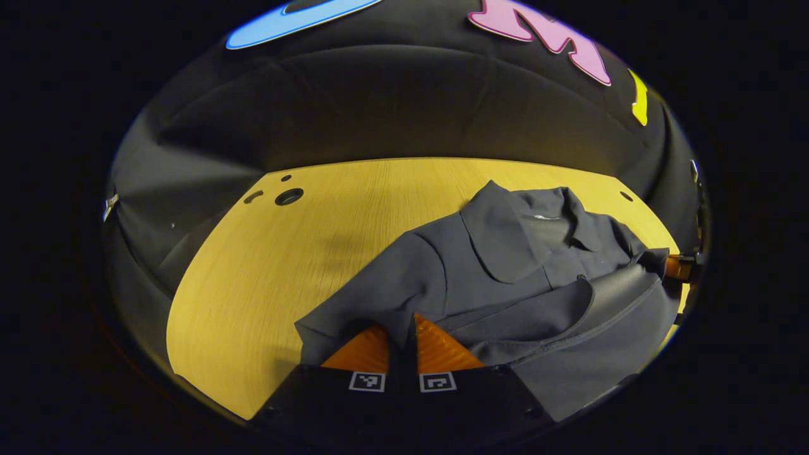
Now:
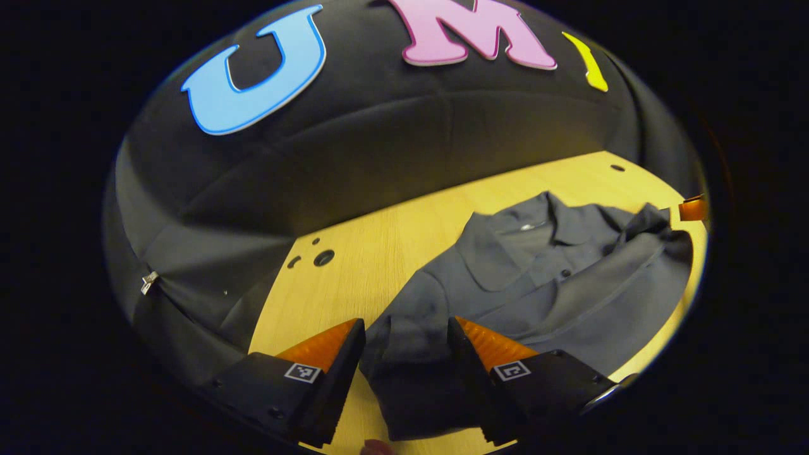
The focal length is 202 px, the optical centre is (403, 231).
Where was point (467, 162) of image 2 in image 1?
[487, 136]
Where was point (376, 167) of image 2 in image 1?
[388, 108]
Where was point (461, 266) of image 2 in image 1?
[466, 242]
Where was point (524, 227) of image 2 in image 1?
[538, 216]
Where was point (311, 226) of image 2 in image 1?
[287, 162]
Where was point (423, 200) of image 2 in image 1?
[425, 162]
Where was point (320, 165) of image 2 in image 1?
[325, 90]
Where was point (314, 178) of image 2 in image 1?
[312, 105]
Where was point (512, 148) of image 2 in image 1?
[536, 138]
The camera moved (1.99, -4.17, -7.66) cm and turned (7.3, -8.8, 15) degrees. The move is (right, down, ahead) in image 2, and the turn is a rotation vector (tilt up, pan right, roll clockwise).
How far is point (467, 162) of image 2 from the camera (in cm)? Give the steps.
In image 1: (487, 136)
Lens distortion: too large to triangulate
Estimated depth ≈ 42.2 cm
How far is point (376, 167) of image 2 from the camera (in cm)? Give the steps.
In image 1: (388, 108)
Lens distortion: too large to triangulate
Estimated depth ≈ 39.9 cm
